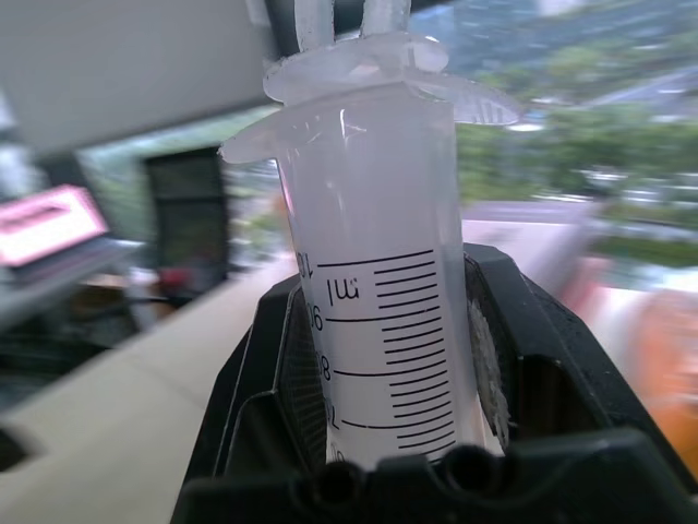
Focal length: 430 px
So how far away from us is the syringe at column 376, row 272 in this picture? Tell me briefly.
The syringe at column 376, row 272 sits about 3.0 inches away.

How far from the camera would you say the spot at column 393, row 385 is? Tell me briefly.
Close to 3.2 inches.

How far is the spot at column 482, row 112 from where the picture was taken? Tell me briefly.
Depth: 3.3 inches.

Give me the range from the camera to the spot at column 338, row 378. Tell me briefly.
Somewhere near 3.3 inches.

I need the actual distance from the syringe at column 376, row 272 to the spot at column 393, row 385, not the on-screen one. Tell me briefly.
That's roughly 0.9 inches.

